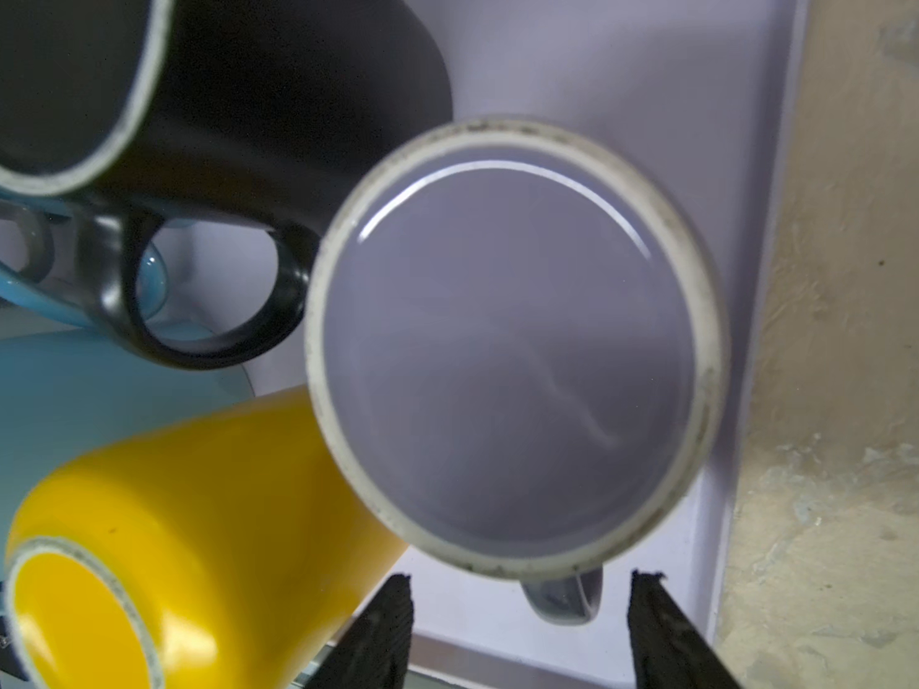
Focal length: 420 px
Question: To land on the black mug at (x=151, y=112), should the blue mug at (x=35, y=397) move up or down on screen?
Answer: up

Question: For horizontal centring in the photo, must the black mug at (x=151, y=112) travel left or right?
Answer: right

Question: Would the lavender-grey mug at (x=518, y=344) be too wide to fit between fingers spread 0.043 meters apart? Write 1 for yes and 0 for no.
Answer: 1

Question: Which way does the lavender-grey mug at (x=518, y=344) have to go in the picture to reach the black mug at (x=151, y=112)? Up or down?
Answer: up

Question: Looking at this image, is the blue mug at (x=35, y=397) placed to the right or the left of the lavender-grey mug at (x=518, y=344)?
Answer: left

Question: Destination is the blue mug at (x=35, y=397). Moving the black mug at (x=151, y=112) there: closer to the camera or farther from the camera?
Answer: farther

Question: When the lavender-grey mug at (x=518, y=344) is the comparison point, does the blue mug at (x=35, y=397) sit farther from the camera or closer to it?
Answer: farther

